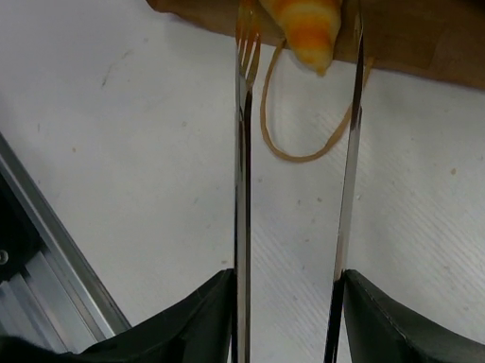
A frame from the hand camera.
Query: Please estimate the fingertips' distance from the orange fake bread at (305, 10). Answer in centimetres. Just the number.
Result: 19.8
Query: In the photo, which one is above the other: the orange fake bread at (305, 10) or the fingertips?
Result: the orange fake bread at (305, 10)
